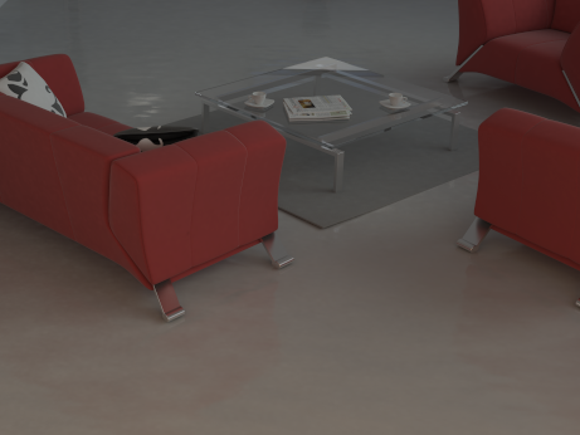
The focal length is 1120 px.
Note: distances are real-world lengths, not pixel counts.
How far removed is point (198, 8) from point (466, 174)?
397 cm

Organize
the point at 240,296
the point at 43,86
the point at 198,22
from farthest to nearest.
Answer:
1. the point at 198,22
2. the point at 43,86
3. the point at 240,296

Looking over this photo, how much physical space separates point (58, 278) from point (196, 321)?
76 cm

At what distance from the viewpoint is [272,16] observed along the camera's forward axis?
9367mm

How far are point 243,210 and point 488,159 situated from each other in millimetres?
1193

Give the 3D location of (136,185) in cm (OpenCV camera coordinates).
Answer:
(-63, -13, 453)

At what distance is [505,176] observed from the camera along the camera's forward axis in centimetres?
537

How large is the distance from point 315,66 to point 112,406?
139 inches

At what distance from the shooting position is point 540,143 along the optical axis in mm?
5108

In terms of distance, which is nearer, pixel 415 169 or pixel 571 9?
pixel 415 169

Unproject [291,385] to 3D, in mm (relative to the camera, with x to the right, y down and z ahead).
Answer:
(3, 664, 4439)

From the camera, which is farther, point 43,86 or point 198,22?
point 198,22

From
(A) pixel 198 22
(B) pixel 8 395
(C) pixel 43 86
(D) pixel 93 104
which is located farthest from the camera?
(A) pixel 198 22

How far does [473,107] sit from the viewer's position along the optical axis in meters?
7.43

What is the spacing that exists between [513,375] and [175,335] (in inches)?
54.6

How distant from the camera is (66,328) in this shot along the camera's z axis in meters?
4.76

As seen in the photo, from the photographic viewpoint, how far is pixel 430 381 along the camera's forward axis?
4506 mm

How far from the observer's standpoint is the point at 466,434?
420cm

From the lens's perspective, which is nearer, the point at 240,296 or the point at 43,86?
the point at 240,296

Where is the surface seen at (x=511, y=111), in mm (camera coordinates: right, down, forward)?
(1016, -492, 5355)

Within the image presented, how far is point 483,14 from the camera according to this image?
746 cm

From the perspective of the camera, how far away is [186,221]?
488cm

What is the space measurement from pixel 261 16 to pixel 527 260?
452 centimetres
